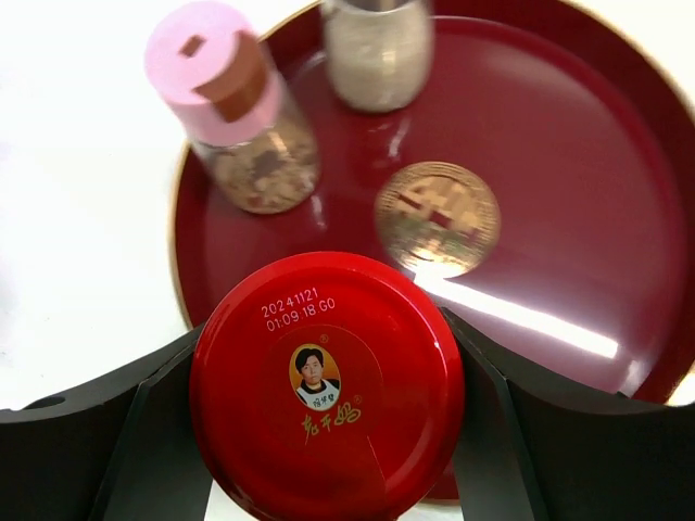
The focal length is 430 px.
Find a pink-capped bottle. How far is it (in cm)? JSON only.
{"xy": [209, 65], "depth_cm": 15.7}
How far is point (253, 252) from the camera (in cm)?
25.4
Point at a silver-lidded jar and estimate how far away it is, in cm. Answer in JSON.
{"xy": [377, 40], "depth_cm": 21.1}
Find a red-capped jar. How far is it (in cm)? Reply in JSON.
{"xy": [327, 375], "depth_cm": 9.3}
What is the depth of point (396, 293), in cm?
9.6
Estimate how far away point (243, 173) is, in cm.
21.3
